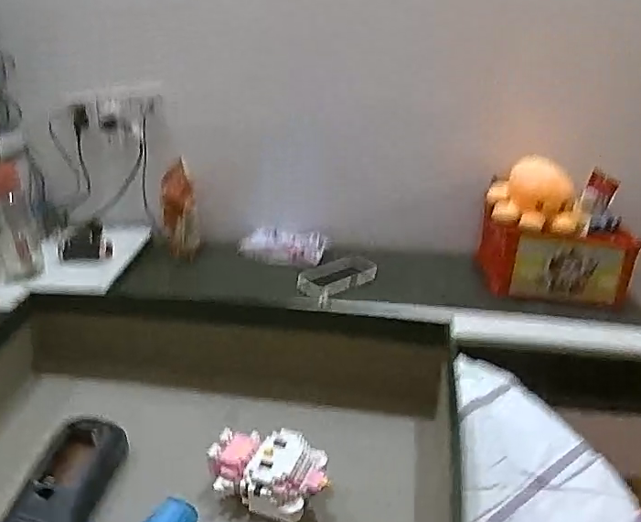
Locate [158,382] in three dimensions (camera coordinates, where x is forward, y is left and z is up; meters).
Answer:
(0.344, 0.103, -0.076)

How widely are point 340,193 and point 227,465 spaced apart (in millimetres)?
1091

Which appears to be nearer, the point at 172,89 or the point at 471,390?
the point at 471,390

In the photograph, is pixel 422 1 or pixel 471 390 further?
pixel 422 1

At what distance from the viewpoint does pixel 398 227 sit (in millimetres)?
1333

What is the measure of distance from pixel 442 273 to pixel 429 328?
93.8 centimetres

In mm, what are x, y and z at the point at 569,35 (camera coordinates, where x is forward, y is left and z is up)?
(1114, -567, 527)

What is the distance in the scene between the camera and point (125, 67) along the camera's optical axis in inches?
47.19

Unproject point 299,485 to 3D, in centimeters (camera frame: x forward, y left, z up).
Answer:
(24.3, 0.8, -10.2)

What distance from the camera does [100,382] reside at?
0.34 meters

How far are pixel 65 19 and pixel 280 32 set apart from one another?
496 millimetres

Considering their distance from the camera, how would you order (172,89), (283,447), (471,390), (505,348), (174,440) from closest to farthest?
(283,447)
(174,440)
(471,390)
(505,348)
(172,89)

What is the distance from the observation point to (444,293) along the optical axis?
1.15 meters

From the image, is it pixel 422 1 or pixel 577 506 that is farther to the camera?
pixel 422 1

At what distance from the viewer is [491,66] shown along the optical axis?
1165 mm

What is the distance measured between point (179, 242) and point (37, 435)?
0.99m

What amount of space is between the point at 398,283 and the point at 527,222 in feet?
0.99

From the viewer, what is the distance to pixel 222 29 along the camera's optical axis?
3.816 feet

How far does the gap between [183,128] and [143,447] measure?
3.525ft

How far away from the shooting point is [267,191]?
131.6 centimetres

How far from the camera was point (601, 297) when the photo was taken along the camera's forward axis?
3.699ft

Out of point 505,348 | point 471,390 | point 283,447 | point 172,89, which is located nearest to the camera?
point 283,447

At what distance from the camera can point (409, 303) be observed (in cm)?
110.0
